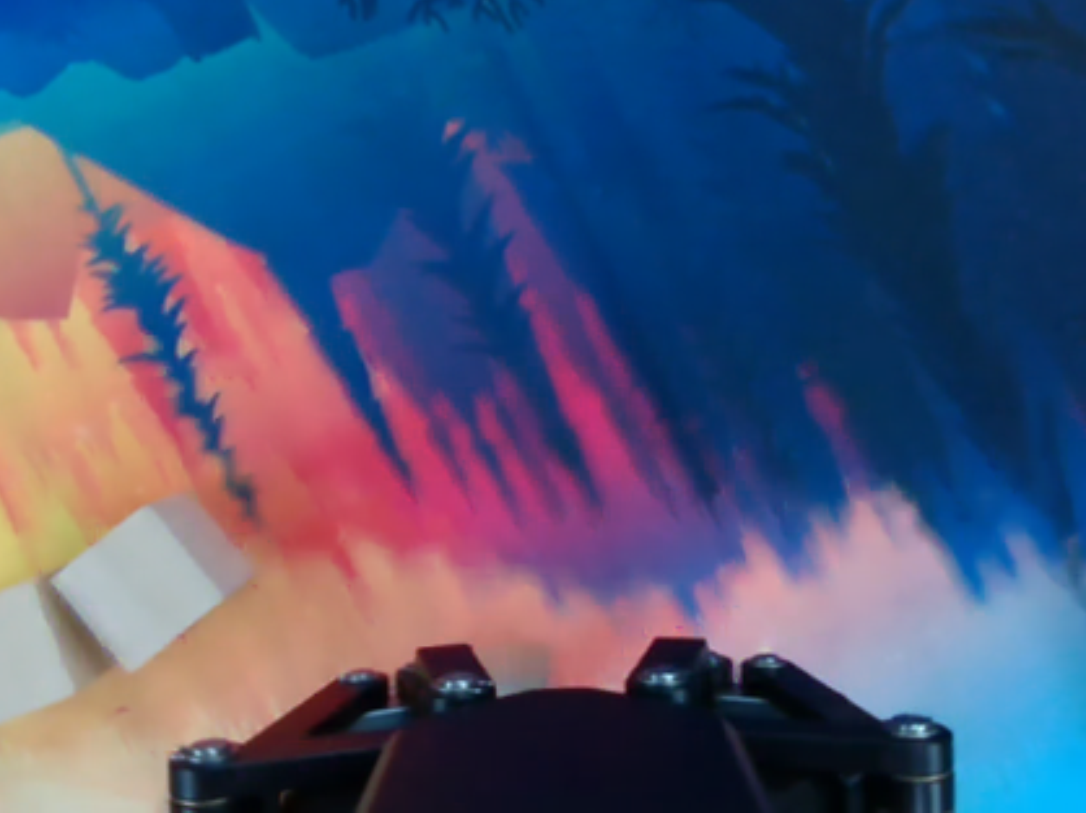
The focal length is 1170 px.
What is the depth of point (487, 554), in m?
0.320
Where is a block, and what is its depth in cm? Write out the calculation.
Position in the image: (162, 570)
Edge pixels: (90, 627), (216, 527)
Apparent span = sqrt((216 - 90)**2 + (627 - 527)**2) = 161 px
Physical span ~ 3.9 cm
Depth = focal length * physical span / apparent span = 1170 * 3.9 / 161 = 28.3 cm
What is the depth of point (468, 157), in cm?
31.7
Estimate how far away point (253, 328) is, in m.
0.319
